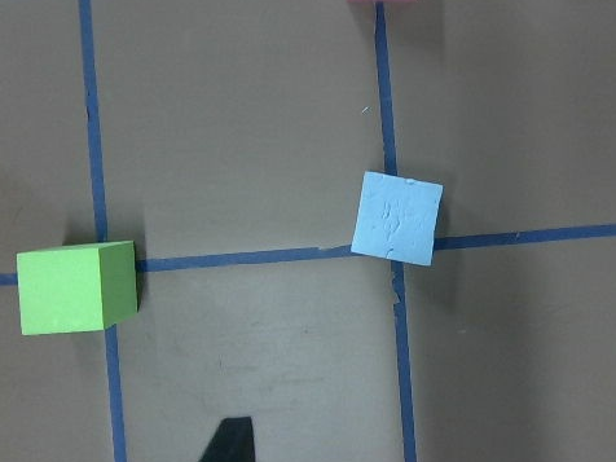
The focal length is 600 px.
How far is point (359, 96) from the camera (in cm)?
49.1
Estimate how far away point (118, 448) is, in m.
0.49
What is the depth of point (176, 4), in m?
0.49
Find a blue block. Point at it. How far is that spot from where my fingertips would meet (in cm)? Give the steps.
Where the fingertips would meet: pixel (433, 427), depth ≈ 16.0 cm
Blue block: pixel (399, 209), depth ≈ 43.3 cm
Forward = object depth - fingertip depth = 43.3 - 16.0 = 27.3 cm
Right of the fingertips ≈ -0.3 cm
Down from the fingertips ≈ -6.0 cm
Straight-line distance = √(forward² + right² + down²) = √(27.3² + (-0.3)² + (-6.0)²) = 28.0 cm
